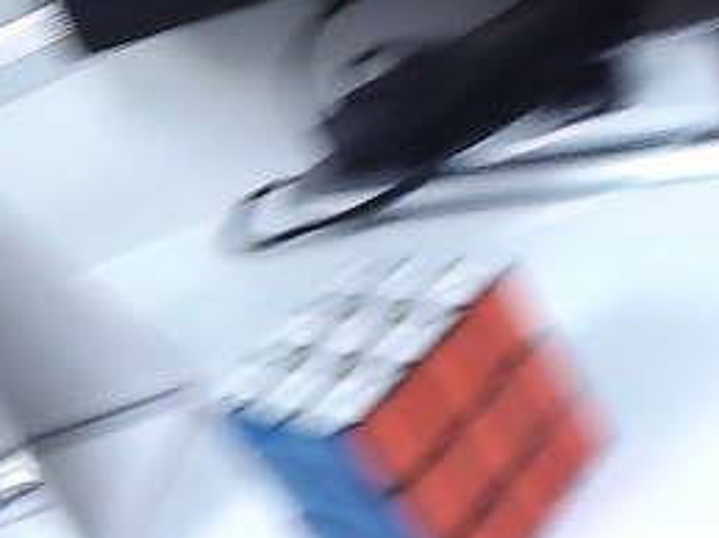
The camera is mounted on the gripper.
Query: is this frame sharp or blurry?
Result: Blurry
Query: How far away does the spot at 623,422 sit from the point where this was shot, in centimeters? A rough figure will do.
Result: 31
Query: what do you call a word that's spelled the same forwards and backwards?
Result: It's called a palindrome.
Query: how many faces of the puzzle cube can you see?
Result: Three
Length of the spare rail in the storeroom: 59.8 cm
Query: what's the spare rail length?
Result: 59.8 cm
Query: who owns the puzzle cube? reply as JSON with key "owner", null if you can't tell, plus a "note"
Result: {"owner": null, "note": "can't tell ownership from the photo"}
